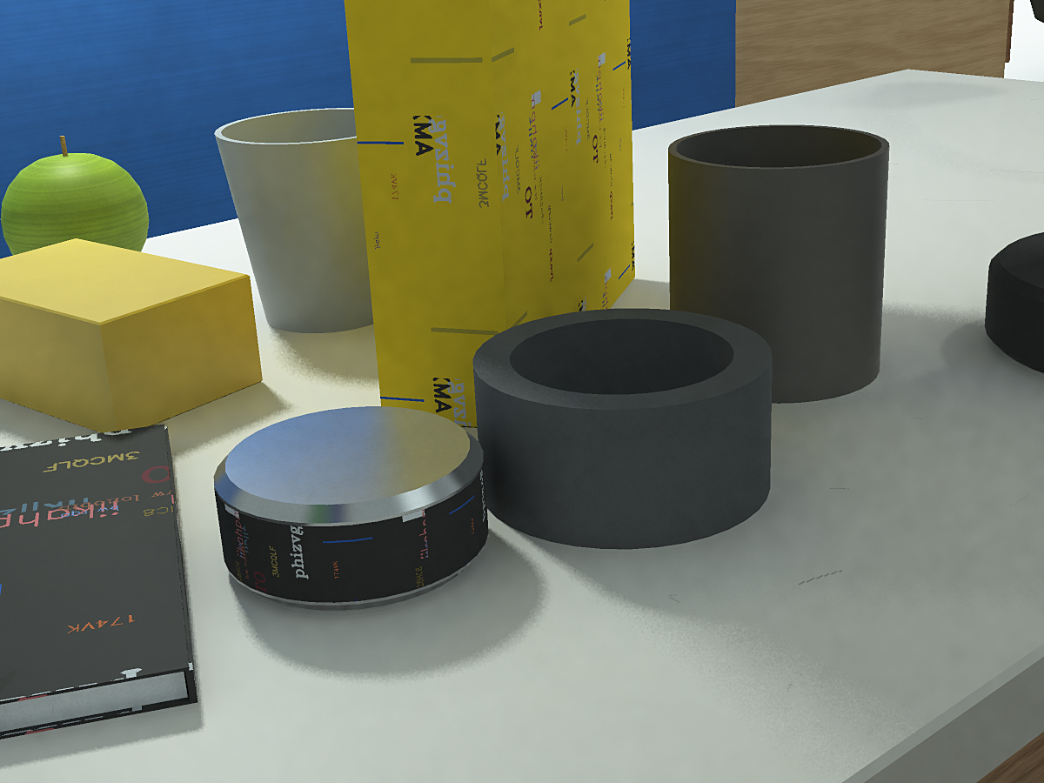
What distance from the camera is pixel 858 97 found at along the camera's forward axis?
3.907 feet

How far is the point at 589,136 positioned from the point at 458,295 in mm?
132

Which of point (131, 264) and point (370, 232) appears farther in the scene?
point (131, 264)

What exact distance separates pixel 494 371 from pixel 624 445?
0.06m

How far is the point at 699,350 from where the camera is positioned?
0.51 metres

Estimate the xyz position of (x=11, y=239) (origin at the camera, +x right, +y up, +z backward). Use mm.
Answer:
(-266, 79, -737)

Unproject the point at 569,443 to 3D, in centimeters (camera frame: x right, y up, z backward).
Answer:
(1.5, -1.6, -44.2)

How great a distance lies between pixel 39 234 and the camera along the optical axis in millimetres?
726

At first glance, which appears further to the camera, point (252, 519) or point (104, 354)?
point (104, 354)

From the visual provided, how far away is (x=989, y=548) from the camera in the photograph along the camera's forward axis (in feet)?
1.44

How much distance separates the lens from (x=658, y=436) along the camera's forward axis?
0.44m

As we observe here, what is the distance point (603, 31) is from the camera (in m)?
0.64

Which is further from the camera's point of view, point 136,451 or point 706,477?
point 136,451

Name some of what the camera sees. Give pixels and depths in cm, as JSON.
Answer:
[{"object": "mug", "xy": [786, 246], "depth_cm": 53.7}, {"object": "box", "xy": [122, 334], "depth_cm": 55.0}]

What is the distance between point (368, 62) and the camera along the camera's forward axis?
0.51 m

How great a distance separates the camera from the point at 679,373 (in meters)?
0.52

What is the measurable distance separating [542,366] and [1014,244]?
0.25 meters

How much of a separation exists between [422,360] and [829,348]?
0.16 m
